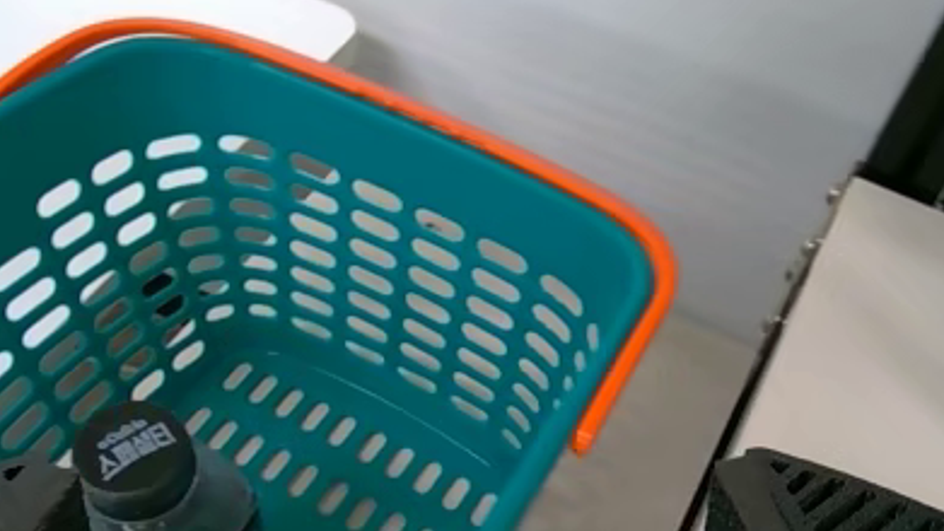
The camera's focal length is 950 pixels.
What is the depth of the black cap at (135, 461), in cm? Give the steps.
Actual span ≈ 4.2 cm
Endpoints: (112, 405), (158, 515)
Span in pixels = √((158 - 112)² + (515 - 405)²) = 119 px
Distance from the camera = focal length × actual span / span in pixels = 950 × 4.2 / 119 = 33.5 cm
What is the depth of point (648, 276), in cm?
34.2
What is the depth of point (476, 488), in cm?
50.9
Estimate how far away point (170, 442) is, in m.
0.32
